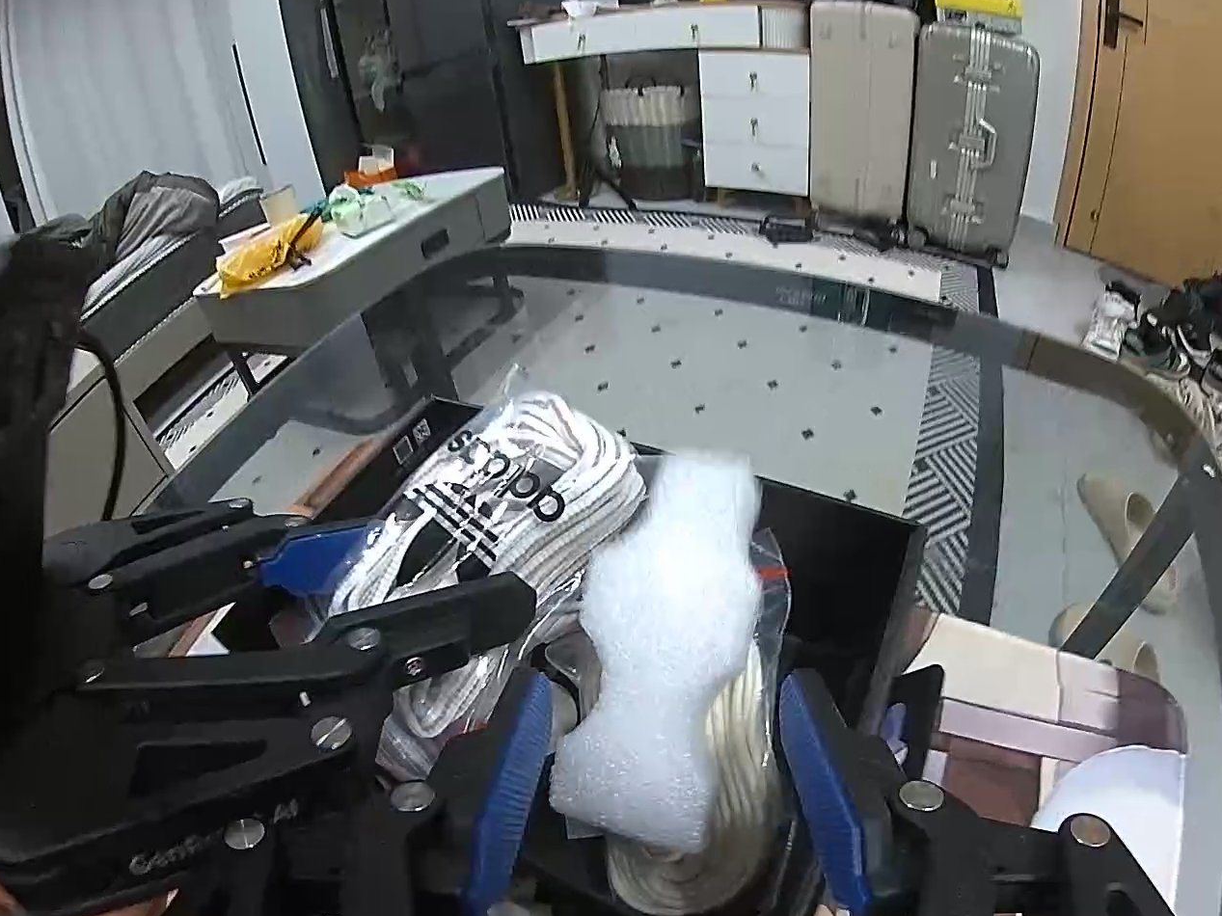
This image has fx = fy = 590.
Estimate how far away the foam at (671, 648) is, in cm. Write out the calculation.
Physical span ≈ 3.8 cm
Opposite edges: (588, 633), (745, 662)
Apparent span = √((745 − 588)² + (662 − 633)²) = 160 px
Distance = focal length × physical span ÷ apparent span = 590 × 3.8 ÷ 160 = 14.0 cm
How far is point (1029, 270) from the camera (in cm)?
145.9
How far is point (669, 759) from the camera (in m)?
0.123
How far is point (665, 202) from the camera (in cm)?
184.9
